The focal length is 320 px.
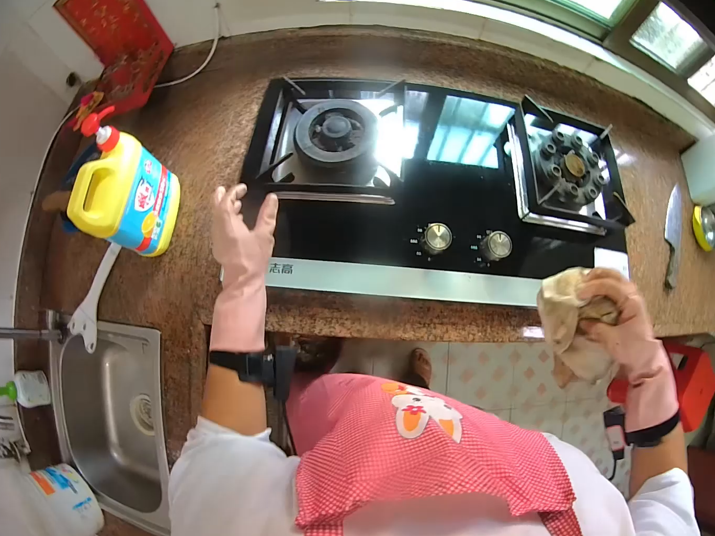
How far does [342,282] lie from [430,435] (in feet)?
0.914

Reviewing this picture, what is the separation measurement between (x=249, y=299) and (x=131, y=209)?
9.06 inches

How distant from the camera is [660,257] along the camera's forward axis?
47.0cm

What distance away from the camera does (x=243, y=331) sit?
0.339 metres

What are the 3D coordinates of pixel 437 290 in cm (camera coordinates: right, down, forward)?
(11.4, 3.2, 44.9)

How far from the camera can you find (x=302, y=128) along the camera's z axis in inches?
18.09

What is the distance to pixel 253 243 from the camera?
359 millimetres

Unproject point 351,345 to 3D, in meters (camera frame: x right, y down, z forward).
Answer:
(-0.025, 0.282, 1.151)

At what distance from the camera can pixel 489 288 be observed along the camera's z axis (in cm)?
44.8

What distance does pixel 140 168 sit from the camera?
1.201ft

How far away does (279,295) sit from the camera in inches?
18.73

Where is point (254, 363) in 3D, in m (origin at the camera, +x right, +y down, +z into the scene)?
(-0.122, 0.112, 0.353)

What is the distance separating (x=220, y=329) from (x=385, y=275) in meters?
0.237

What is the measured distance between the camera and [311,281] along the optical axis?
45.6 cm

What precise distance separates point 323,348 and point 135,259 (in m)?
0.704

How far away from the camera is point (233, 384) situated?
323mm

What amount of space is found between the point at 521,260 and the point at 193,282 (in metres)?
1.110

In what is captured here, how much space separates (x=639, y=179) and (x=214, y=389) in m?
0.905
